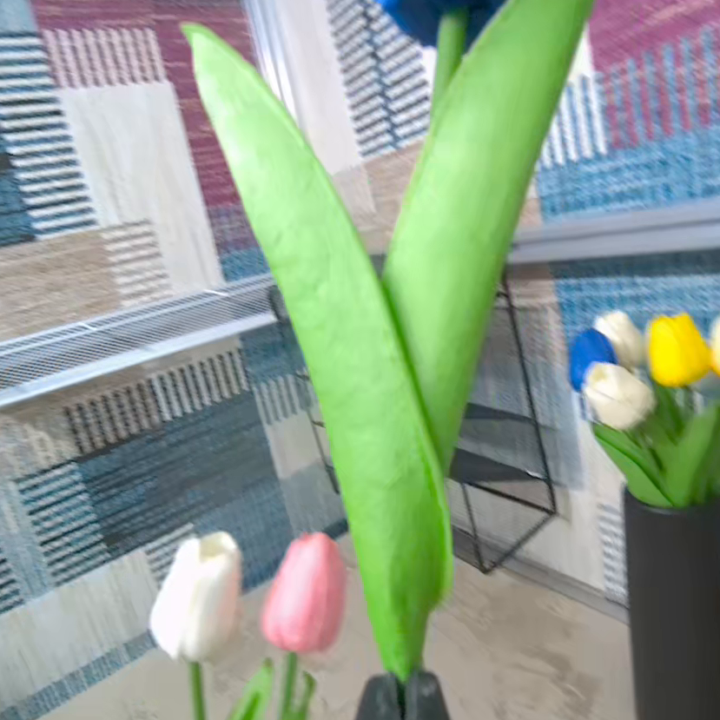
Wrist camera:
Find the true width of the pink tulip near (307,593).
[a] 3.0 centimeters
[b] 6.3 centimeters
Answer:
[a] 3.0 centimeters
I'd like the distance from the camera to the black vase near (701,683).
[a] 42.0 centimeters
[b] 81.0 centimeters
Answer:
[a] 42.0 centimeters
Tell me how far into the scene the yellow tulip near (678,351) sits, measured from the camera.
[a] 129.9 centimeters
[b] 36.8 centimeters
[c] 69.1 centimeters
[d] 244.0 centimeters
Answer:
[b] 36.8 centimeters
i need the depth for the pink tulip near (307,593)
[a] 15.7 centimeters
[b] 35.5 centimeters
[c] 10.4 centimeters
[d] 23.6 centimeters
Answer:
[d] 23.6 centimeters
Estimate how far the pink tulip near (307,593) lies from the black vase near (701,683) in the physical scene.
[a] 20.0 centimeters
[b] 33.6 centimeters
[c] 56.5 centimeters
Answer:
[b] 33.6 centimeters
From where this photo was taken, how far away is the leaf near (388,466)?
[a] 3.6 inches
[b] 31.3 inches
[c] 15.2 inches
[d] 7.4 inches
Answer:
[a] 3.6 inches
